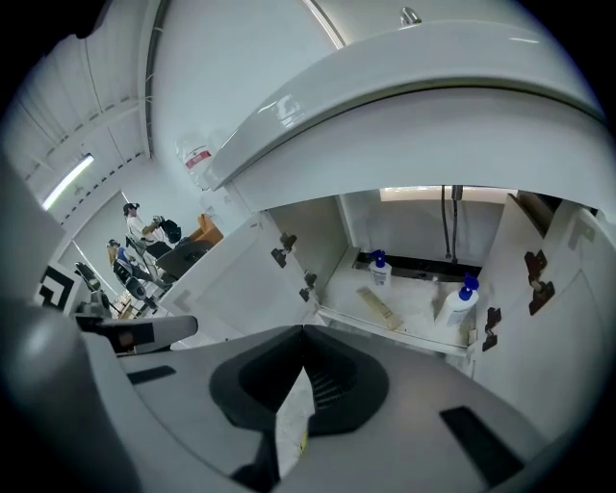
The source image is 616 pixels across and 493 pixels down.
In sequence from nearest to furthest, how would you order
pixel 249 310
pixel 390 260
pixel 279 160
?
pixel 279 160 → pixel 249 310 → pixel 390 260

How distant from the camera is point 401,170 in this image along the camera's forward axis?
12.7cm

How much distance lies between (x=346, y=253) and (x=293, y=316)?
1.434 feet

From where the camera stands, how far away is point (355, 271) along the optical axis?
0.649 m

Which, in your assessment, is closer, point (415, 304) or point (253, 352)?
point (253, 352)

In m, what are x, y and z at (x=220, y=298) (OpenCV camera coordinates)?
(-0.187, 0.100, 0.286)

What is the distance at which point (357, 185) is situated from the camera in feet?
0.546

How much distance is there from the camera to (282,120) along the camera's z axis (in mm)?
127

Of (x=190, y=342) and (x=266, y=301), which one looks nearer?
(x=190, y=342)

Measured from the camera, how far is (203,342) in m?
0.259

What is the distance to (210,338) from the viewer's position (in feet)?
0.887

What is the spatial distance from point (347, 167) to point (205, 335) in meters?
0.412

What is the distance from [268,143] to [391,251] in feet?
2.635

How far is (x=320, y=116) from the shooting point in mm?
114

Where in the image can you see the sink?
(430, 56)

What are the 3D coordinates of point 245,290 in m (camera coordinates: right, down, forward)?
(-0.146, 0.092, 0.332)

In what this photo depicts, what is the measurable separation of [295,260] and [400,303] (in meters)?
0.404

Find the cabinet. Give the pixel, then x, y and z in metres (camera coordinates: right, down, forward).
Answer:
(419, 307), at (0.387, 0.191, 0.412)

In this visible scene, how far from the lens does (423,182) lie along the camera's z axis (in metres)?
0.121
